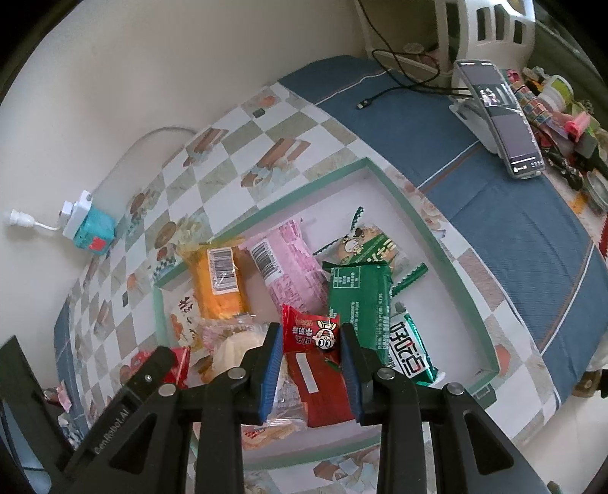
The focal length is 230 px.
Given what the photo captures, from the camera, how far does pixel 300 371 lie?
16.8 centimetres

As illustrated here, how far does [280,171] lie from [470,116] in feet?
0.937

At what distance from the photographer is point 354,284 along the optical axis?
0.518ft

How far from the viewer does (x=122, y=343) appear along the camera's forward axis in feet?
0.920

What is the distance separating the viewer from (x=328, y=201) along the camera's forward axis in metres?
0.237

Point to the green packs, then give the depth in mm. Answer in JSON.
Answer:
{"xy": [359, 304], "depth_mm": 151}

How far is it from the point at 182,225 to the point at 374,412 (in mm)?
334

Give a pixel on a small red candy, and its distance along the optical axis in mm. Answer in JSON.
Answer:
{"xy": [312, 333], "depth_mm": 112}

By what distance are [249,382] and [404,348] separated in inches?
4.74

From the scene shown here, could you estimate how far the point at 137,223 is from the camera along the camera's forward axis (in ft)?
1.174

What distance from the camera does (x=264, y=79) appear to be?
36.7 cm

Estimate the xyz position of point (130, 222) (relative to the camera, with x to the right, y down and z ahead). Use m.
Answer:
(-0.364, -0.092, 0.372)

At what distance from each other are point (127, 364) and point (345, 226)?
379 mm

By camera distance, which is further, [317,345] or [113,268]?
[113,268]

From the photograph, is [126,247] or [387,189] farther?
[126,247]

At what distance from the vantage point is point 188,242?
0.288 metres

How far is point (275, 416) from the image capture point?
0.145m

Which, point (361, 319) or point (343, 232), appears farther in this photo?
point (343, 232)

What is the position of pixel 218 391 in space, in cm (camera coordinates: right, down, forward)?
(-2.9, 4.0, 6.4)
